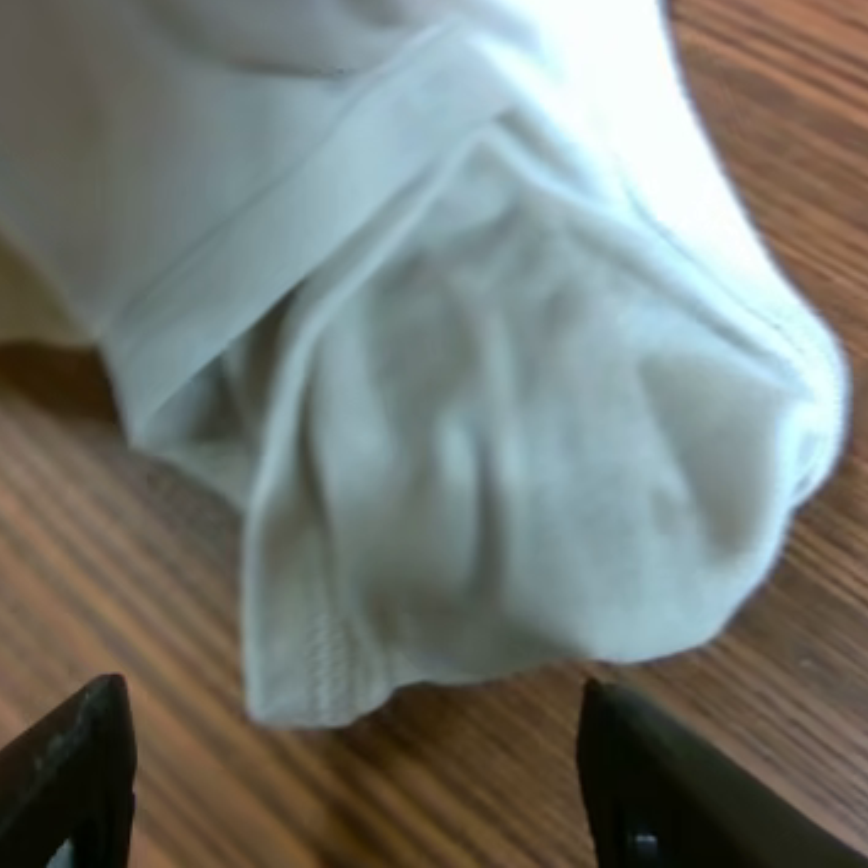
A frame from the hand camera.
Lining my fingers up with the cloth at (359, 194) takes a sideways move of 0.3 centimetres left.
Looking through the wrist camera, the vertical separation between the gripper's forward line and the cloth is 5.2 centimetres up.
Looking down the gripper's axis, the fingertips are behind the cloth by 5.7 centimetres.
